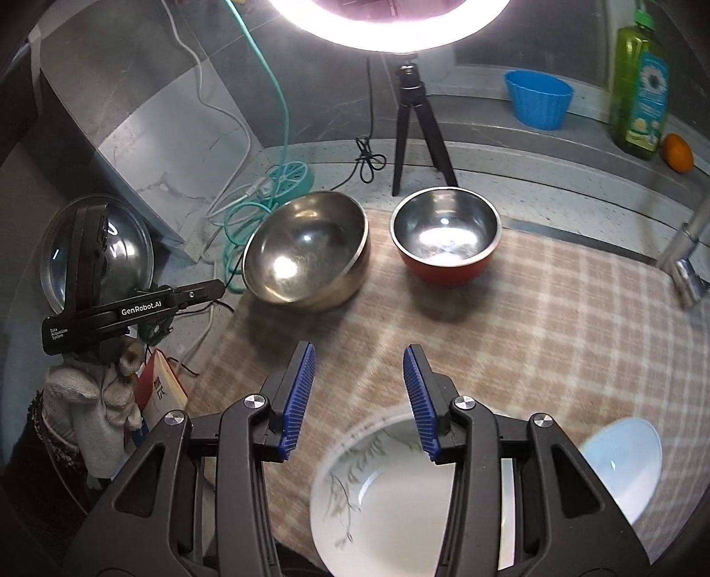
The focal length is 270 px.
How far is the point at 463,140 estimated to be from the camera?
37.0 centimetres

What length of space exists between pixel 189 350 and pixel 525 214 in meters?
0.548

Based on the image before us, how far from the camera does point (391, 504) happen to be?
166mm

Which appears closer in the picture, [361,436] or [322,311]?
[361,436]

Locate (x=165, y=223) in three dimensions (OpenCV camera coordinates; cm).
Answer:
(-37.1, -11.3, 42.9)

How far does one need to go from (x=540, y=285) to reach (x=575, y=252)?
0.245 feet

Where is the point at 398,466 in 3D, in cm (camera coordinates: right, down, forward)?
(3.3, 14.8, 18.0)

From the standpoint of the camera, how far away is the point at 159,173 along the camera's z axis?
383 mm

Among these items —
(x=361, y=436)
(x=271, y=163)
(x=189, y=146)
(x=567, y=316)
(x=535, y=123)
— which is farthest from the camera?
(x=271, y=163)

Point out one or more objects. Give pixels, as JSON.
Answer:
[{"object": "knitted glove", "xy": [96, 400]}]

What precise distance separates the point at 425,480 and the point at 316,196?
12.25 inches

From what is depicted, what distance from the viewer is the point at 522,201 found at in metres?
0.341

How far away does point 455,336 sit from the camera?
0.246m

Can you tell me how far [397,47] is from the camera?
0.204 m

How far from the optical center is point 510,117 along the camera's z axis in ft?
1.064

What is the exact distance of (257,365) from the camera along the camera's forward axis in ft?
0.981

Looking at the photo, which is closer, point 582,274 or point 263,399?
point 263,399

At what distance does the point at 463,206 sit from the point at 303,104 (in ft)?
1.214
